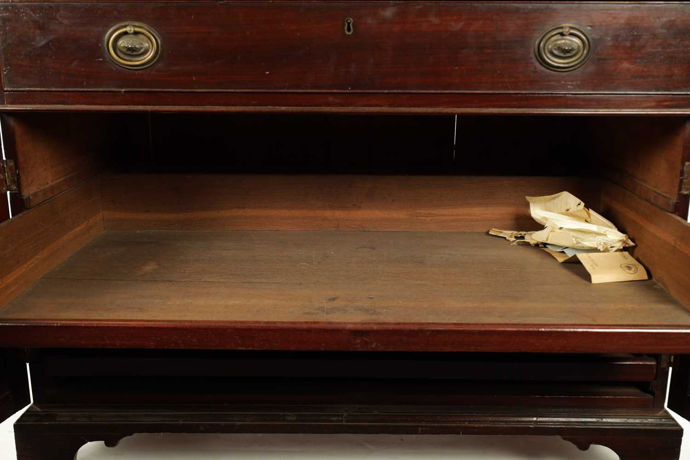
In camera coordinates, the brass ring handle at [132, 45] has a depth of 1.572 m.
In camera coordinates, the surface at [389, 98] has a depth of 1.591 m.
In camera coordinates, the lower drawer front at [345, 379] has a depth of 1.716 m.
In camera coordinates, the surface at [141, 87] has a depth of 1.587 m.
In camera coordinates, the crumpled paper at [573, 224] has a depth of 1.829 m.
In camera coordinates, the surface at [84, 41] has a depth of 1.572 m.
